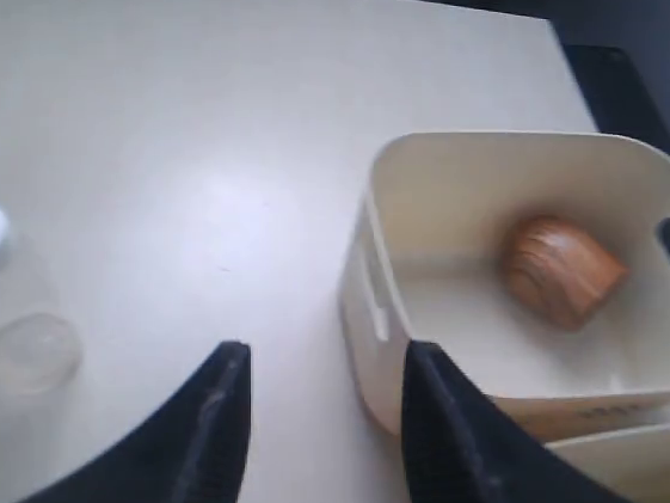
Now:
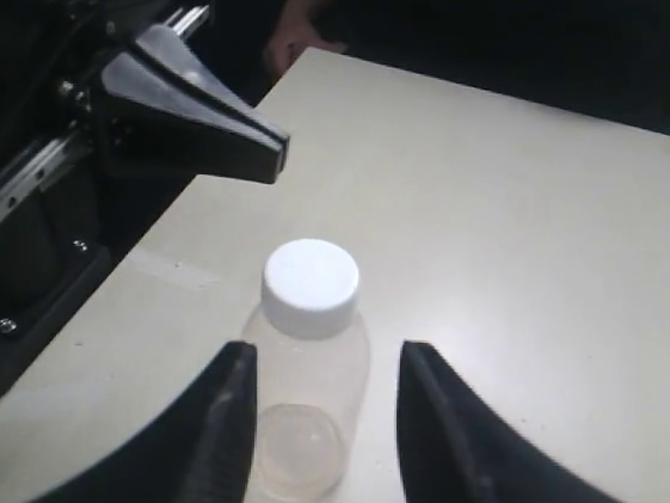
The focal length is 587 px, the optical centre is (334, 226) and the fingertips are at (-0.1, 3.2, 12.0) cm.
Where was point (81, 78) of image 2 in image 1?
out of view
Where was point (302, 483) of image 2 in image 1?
[49, 372]
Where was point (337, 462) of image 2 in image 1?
[73, 347]
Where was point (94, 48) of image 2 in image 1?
out of view
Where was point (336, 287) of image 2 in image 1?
out of view
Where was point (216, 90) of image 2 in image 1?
out of view
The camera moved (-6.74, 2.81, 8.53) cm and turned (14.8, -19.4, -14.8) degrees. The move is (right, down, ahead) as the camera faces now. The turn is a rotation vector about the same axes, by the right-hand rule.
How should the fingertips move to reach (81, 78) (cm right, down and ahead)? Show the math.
Match in image 1: out of view, so can't triangulate
Estimated depth ≈ 22.6 cm
Right of the camera ≈ -9.6 cm
Down from the camera ≈ -5.6 cm
From the fingertips = (right, down, depth) - fingertips = (-9.6, -5.6, 22.6) - (-0.1, 3.2, 12.0) = (-9.5, -8.8, 10.6) cm
Is that point where the fingertips would close? no
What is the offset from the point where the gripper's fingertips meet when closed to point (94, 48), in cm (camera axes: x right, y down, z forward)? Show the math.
Match in image 1: out of view, so can't triangulate
Estimated depth ≈ 23.3 cm
Right of the camera = (x - centre x) × depth / focal length = (94 - 334) × 23.3 / 587 = -9.5 cm
Down from the camera = (y - centre y) × depth / focal length = (48 - 226) × 23.3 / 587 = -7.1 cm
From the fingertips = (right, down, depth) - fingertips = (-9.5, -7.1, 23.3) - (-0.1, 3.2, 12.0) = (-9.4, -10.3, 11.3) cm
Is that point where the fingertips would close? no
